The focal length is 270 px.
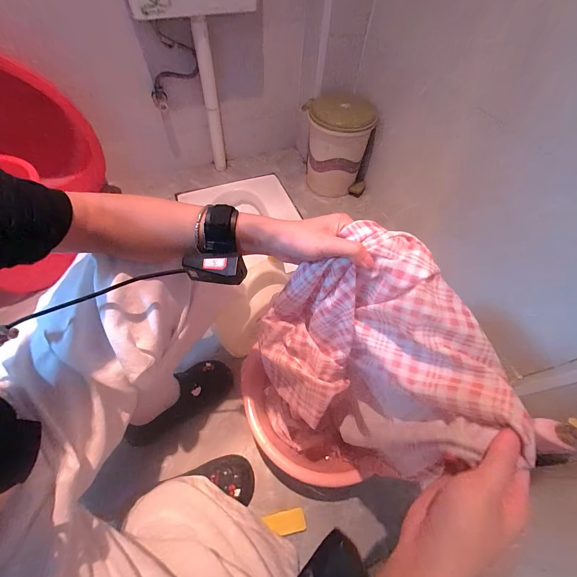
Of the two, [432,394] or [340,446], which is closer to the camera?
[432,394]

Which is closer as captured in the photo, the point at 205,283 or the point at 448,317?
the point at 448,317

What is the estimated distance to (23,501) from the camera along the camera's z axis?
0.985ft

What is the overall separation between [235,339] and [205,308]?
211 millimetres

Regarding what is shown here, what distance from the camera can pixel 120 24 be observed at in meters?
0.79

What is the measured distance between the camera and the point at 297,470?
1.706ft

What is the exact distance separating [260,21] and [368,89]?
17.30 inches

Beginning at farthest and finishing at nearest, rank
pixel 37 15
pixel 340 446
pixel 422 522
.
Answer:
1. pixel 37 15
2. pixel 340 446
3. pixel 422 522

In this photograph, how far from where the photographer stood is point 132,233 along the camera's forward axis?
0.31 metres

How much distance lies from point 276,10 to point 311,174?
558 millimetres

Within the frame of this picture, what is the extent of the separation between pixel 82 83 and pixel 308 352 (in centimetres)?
125.0

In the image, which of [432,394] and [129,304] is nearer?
[432,394]

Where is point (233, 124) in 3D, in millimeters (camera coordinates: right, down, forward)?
(-240, -722, 1185)

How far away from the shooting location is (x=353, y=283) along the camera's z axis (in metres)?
0.30

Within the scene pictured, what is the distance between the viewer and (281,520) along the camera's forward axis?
0.56 meters

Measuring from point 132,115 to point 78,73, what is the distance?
7.13 inches

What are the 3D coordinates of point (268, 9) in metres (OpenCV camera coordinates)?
(-0.054, -0.746, 0.720)

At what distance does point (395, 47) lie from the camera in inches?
33.62

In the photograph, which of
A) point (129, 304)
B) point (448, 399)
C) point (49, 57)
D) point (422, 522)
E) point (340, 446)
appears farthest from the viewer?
point (49, 57)

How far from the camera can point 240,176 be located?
1281mm

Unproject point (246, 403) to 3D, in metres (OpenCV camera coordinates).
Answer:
(-0.089, 0.243, 0.567)

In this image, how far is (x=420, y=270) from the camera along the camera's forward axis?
0.28 metres

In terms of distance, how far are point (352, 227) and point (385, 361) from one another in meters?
0.16
